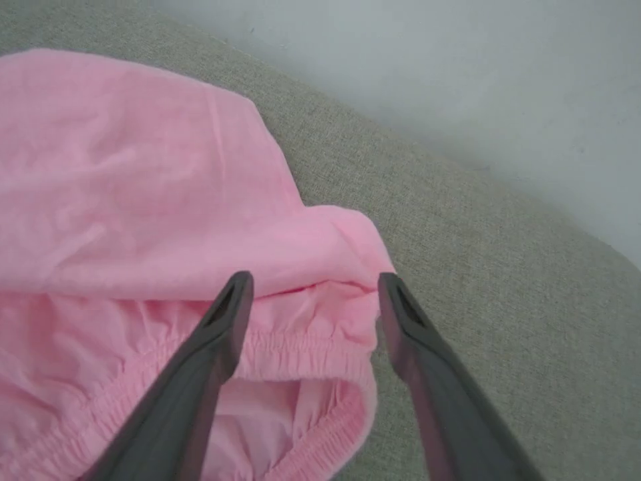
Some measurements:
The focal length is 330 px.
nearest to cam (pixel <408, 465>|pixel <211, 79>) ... Pixel <408, 465>
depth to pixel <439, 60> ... 0.282 m
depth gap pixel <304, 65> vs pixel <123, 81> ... 0.151 m
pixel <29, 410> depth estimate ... 0.130 m
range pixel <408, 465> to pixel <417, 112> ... 0.307 m
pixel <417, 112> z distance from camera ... 0.340 m
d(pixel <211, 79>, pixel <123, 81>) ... 0.056 m
